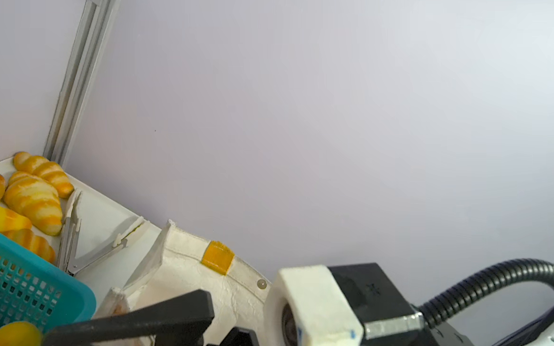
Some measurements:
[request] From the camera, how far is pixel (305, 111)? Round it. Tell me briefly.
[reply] That's 62cm.
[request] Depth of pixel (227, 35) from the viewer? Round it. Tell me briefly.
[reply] It's roughly 60cm from the lens.
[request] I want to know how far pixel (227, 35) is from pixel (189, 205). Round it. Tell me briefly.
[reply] The distance is about 34cm.
